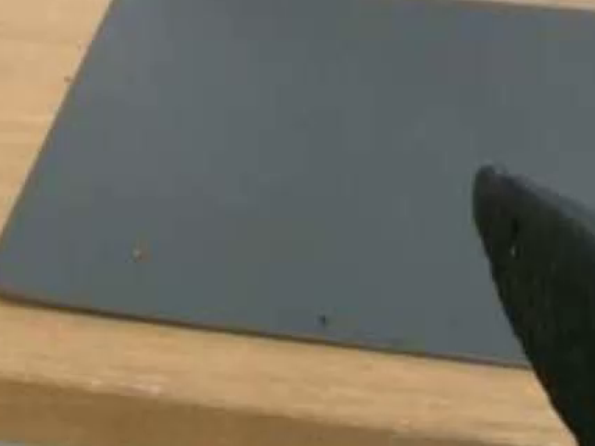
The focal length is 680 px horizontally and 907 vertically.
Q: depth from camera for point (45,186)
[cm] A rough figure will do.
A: 29
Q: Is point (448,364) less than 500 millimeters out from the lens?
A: yes
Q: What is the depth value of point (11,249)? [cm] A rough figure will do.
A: 25
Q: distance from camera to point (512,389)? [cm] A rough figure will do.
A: 25
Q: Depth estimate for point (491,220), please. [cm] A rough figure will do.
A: 13
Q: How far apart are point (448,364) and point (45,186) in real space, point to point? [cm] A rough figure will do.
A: 17
